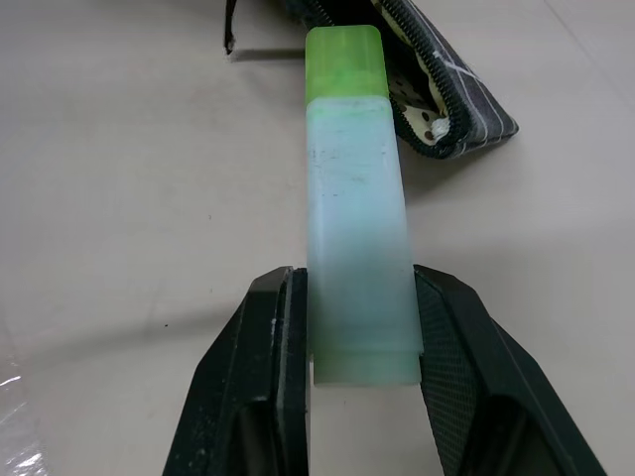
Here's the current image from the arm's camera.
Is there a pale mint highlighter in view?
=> Yes.
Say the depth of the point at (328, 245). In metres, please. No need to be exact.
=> Around 0.09 m.
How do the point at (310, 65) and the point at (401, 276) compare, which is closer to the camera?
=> The point at (401, 276), it seems.
